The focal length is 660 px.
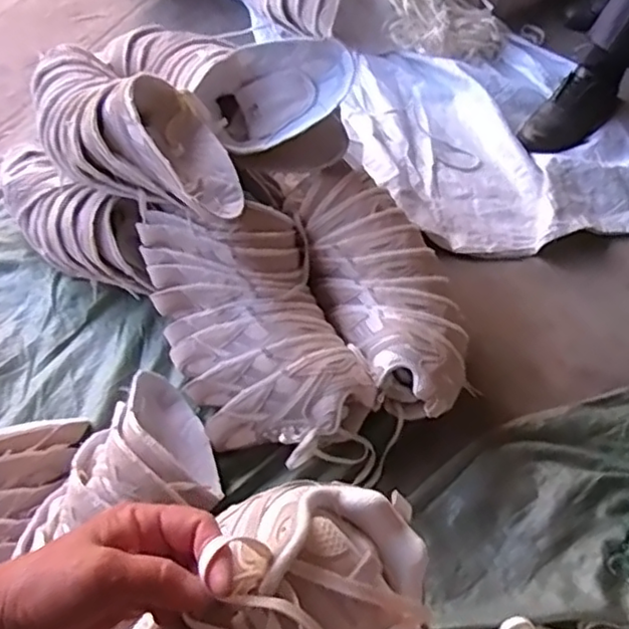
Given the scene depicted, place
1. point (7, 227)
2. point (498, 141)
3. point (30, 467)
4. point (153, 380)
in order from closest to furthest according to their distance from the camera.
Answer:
point (30, 467) → point (153, 380) → point (7, 227) → point (498, 141)

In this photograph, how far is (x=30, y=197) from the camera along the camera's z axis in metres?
1.055

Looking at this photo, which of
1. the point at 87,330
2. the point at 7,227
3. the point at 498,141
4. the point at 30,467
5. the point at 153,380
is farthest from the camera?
the point at 498,141

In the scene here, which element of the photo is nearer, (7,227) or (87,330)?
(87,330)

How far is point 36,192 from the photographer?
105.3 centimetres

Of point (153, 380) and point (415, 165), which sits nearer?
point (153, 380)

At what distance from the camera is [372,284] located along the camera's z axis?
900 millimetres

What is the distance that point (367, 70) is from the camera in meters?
1.458

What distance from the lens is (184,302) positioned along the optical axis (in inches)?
36.86

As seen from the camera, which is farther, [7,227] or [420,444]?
[7,227]

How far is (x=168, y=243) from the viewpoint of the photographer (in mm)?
930

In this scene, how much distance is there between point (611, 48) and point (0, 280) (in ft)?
3.984

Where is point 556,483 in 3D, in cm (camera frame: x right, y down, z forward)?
(31.6, 22.1, 86.2)

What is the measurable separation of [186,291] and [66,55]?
0.445 m

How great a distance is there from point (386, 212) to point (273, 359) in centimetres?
27.0

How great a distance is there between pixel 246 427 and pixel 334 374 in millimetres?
139

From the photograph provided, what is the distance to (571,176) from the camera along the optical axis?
1.218 metres

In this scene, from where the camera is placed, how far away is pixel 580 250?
3.805 feet

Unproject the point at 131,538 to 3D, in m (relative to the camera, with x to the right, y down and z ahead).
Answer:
(-0.097, 0.118, 0.352)

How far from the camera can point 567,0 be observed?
5.594ft

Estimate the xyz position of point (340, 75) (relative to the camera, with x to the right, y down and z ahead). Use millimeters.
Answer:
(37, -344, 934)

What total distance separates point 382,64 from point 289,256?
29.36 inches

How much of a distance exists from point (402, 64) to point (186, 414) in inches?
38.35
